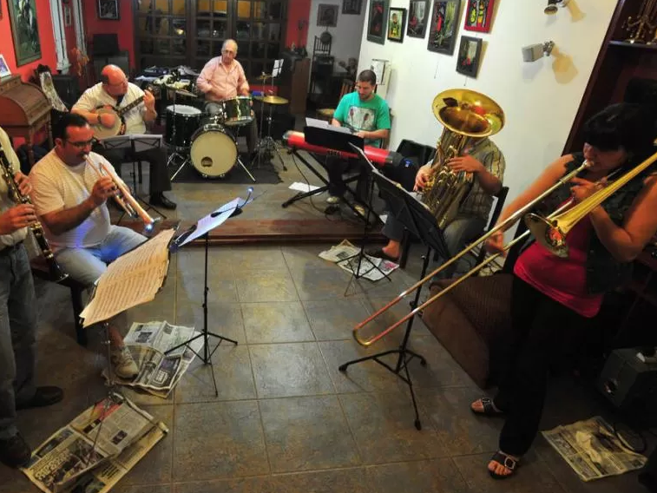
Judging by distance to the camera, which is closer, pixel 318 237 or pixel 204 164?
pixel 318 237

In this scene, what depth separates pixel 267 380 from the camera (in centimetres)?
269

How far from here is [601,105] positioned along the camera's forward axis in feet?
10.6

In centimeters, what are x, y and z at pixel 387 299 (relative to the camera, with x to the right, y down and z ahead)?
(45, 40, 362)

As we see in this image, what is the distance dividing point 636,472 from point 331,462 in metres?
1.58

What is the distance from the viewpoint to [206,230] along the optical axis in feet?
6.91

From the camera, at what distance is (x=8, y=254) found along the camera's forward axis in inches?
73.2

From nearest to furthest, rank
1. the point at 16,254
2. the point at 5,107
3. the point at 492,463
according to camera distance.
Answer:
the point at 16,254 < the point at 492,463 < the point at 5,107

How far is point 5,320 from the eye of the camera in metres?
1.88

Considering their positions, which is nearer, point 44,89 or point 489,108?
point 489,108

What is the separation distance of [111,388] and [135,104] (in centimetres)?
286

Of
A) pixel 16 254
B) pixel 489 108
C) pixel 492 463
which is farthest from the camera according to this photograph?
pixel 489 108

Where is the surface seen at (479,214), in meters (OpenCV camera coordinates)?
(1.11, -0.24, 3.51)

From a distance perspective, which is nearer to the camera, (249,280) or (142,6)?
(249,280)

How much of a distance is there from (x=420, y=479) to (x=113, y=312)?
1.62 meters

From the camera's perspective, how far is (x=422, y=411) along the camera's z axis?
2650 millimetres

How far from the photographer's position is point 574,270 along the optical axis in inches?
81.4

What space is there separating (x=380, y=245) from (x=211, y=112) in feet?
9.24

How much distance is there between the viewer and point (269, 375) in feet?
8.95

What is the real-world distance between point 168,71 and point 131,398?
719cm

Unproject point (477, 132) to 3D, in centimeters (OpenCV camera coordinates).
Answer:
(96, -74, 305)

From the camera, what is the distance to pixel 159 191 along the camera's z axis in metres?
4.54

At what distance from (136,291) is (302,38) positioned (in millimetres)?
9315
